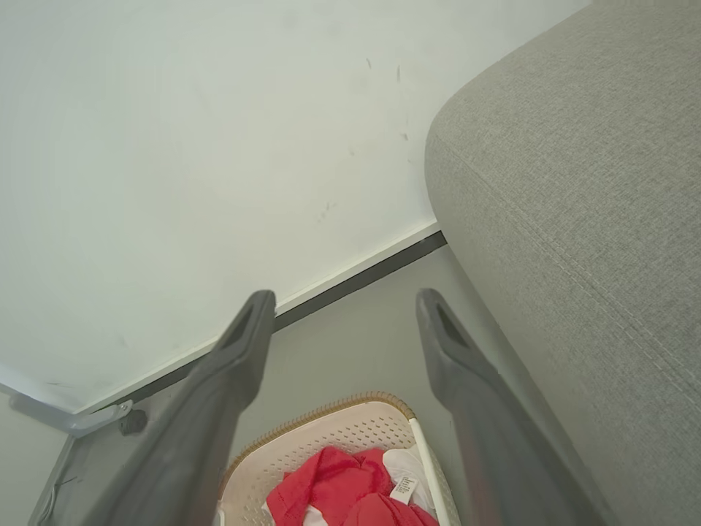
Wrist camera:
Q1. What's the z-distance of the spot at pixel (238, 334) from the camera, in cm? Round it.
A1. 9 cm

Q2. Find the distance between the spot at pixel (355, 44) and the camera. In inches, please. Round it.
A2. 21 in

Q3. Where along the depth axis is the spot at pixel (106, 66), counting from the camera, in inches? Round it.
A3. 20 in

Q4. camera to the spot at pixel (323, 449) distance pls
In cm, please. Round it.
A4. 47 cm

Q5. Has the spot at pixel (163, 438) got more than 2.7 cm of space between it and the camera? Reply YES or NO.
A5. YES

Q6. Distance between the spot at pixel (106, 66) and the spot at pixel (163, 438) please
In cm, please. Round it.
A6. 62 cm

